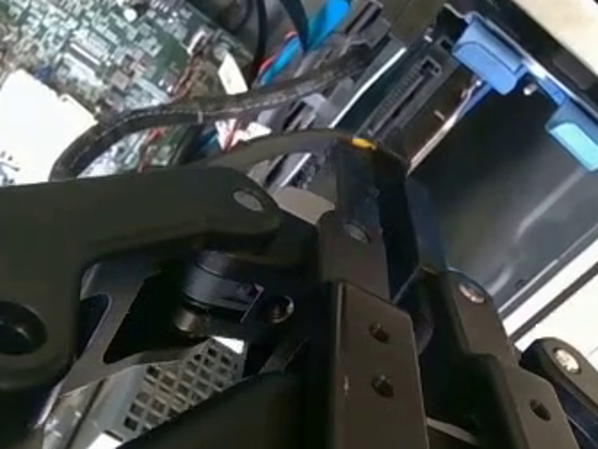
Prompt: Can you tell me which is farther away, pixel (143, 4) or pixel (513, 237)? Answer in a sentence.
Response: Pixel (143, 4) is further.

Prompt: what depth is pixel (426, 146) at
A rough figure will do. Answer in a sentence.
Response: That's 0.19 m.

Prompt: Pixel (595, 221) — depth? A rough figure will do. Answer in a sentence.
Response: It's 0.18 m away.

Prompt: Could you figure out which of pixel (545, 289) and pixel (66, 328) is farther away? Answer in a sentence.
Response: My answer is pixel (545, 289).

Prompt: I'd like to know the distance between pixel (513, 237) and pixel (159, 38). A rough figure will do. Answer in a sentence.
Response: The distance is about 0.19 m.

